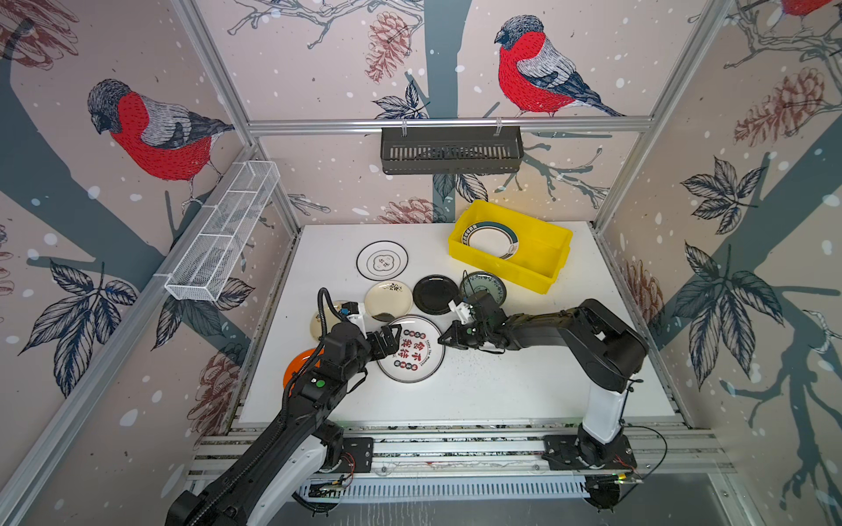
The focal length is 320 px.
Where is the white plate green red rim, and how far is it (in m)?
(497, 238), 1.181 m
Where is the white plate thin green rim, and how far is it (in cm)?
(378, 260), 113.9 cm
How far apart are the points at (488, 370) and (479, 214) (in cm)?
58.2
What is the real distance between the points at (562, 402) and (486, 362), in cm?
21.7
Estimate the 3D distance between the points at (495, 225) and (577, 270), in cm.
32.9
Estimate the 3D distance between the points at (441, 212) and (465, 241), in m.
0.176
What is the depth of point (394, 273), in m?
1.095
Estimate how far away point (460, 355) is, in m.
0.907
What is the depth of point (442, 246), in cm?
120.7
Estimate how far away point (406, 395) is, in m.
0.848
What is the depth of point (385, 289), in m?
1.054
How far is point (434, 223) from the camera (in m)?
1.285
